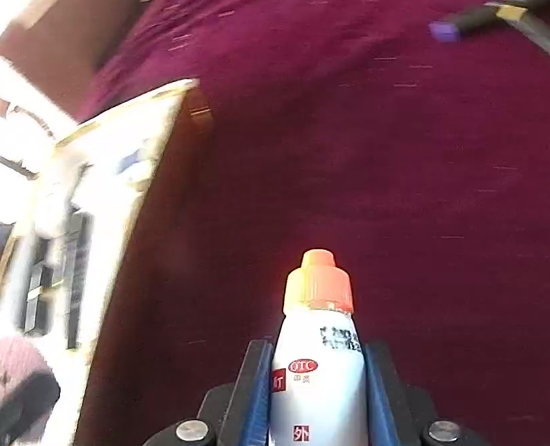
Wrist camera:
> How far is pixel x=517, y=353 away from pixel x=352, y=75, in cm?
20.8 cm
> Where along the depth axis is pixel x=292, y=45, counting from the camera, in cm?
32.6 cm
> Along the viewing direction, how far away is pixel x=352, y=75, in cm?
27.0 cm
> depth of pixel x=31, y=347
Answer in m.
0.182 m
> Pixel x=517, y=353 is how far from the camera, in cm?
14.2 cm
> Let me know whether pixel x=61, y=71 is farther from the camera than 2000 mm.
No
